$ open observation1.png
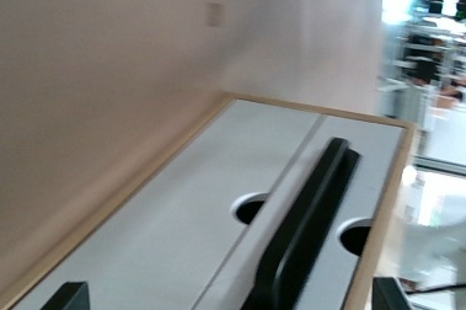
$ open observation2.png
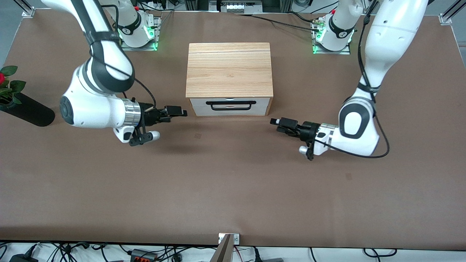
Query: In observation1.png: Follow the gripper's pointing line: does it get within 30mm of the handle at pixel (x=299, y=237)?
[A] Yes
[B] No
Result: B
